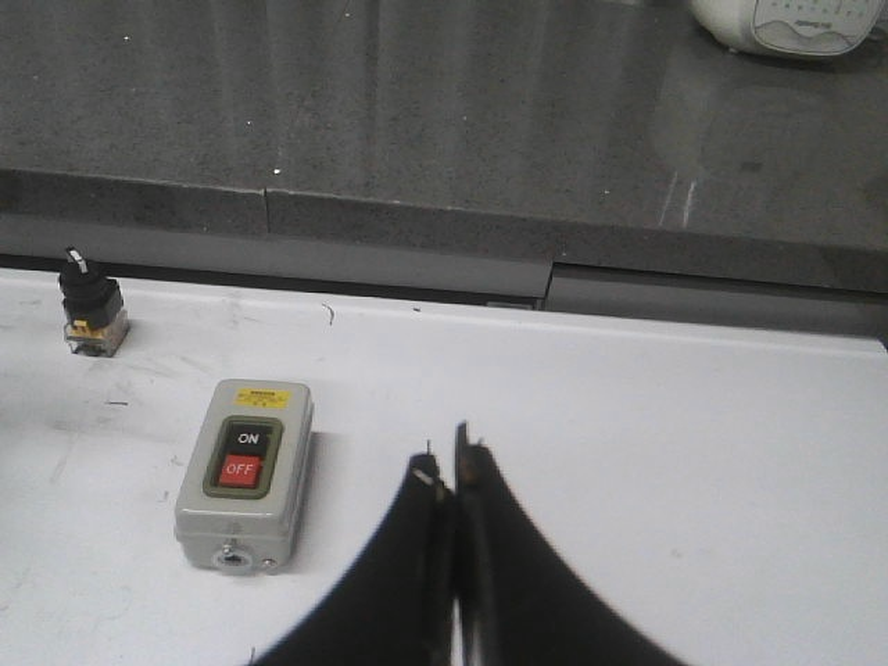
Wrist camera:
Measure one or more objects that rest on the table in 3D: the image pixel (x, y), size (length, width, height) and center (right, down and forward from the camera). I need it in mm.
1. gray switch box: [237, 504]; [95, 58, 54]; [-106, 80, 387] mm

